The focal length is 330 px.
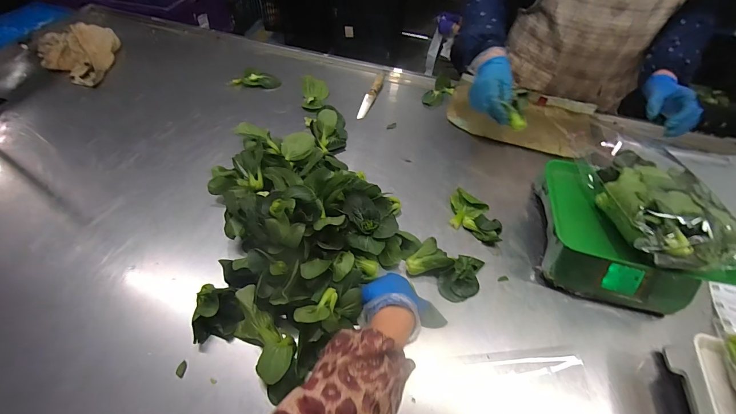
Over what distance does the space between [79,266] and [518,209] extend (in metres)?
0.852

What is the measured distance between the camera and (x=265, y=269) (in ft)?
1.644

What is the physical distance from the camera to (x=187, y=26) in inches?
41.23

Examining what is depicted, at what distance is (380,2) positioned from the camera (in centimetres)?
216.7

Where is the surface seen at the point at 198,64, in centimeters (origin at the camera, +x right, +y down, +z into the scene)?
(-51.9, -43.4, 100.3)

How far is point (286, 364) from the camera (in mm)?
454

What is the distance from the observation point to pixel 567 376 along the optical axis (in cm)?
51.3

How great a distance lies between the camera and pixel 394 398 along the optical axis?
1.142ft

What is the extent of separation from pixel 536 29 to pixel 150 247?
1003 millimetres

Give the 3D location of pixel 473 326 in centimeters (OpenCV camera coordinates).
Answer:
(17.8, 20.1, 55.5)

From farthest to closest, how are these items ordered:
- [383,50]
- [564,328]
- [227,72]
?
[383,50]
[227,72]
[564,328]

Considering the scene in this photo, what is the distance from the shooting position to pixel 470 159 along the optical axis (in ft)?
2.659

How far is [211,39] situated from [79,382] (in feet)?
3.214

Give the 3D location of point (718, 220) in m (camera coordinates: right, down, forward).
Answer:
(0.503, 0.019, 0.471)

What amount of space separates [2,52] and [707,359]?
1.866 meters

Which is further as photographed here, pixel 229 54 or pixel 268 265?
pixel 229 54

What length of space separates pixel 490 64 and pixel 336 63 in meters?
0.498

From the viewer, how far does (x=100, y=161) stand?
2.362 ft

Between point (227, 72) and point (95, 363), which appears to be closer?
point (95, 363)

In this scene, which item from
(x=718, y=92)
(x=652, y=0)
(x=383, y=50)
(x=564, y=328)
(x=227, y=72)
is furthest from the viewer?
(x=383, y=50)

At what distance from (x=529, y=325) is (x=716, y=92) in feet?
4.276

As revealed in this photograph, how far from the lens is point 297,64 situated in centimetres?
102.8

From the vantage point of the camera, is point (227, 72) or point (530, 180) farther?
point (227, 72)
